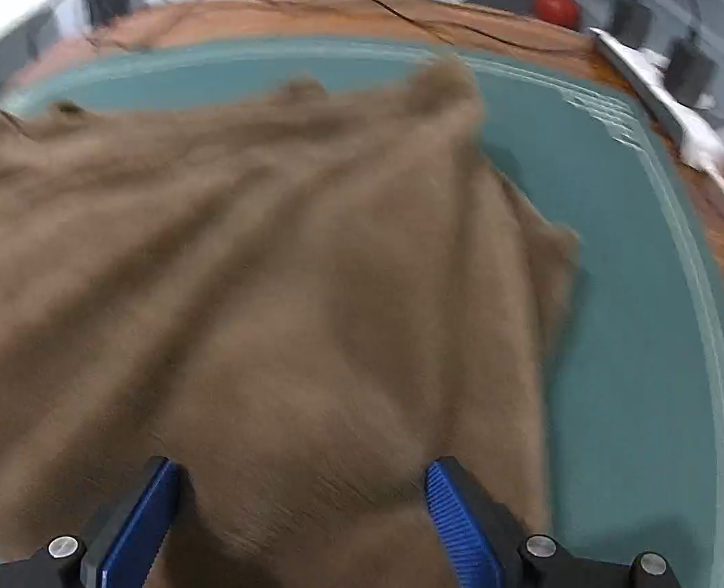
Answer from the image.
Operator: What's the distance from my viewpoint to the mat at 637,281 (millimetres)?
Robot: around 219 millimetres
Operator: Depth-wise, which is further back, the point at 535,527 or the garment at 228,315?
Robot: the garment at 228,315
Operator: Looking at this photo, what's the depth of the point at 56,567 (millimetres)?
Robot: around 50 millimetres
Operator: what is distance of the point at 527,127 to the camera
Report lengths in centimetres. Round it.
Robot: around 30 centimetres
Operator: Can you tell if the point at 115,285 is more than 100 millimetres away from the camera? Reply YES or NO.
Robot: YES
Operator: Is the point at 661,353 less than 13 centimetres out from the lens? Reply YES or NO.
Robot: NO
